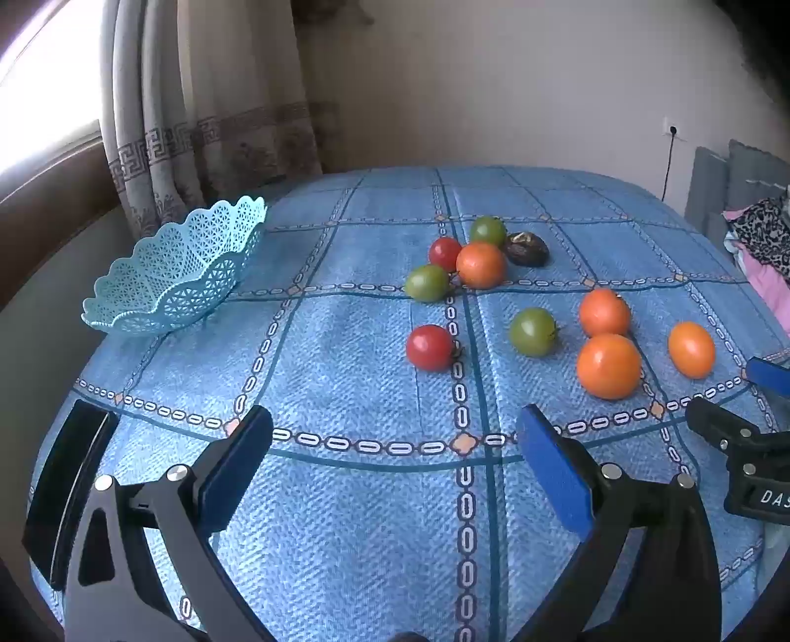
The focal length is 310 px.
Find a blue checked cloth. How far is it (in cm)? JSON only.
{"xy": [393, 506], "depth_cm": 11.9}
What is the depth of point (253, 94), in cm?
46.5
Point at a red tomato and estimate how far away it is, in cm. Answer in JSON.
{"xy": [429, 344], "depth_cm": 16.5}
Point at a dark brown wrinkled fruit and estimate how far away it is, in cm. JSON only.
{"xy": [525, 248], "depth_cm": 23.5}
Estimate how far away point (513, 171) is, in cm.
47.8
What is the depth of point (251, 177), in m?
0.572
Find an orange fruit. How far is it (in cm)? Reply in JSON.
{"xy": [610, 362], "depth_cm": 12.8}
